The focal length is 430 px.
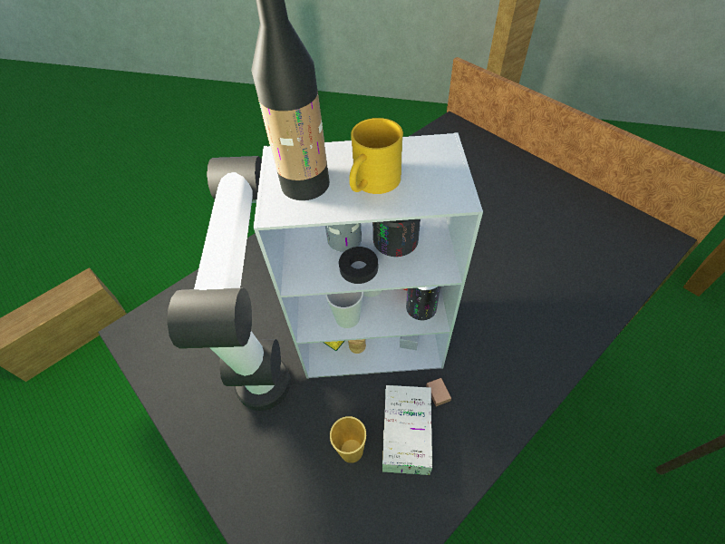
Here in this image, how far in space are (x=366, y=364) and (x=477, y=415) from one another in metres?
0.28

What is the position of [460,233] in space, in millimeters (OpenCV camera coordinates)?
(168, -66, 742)

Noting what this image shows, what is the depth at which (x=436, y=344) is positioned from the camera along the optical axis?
107.9cm

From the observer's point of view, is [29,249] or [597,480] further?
[29,249]

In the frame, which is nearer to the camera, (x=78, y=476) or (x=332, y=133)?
(x=78, y=476)

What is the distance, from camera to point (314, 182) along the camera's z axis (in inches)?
24.80

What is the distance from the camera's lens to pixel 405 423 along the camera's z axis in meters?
0.91

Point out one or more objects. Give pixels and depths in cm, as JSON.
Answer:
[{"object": "block", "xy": [439, 392], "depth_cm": 99.0}, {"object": "mug", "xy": [373, 160], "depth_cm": 60.4}, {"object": "cup", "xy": [345, 314], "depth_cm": 85.4}]

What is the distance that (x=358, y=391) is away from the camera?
1.02 m

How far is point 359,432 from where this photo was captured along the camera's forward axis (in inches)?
35.54

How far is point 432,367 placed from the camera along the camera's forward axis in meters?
1.04

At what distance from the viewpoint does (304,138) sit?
567 millimetres

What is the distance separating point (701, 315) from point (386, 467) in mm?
1802

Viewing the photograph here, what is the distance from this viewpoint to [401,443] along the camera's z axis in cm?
88.1

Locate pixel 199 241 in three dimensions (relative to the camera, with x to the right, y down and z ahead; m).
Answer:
(-0.867, -0.162, 2.311)

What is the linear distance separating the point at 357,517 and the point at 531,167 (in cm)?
119.0

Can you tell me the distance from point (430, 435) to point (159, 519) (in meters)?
1.19

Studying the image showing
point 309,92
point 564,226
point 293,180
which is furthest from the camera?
point 564,226
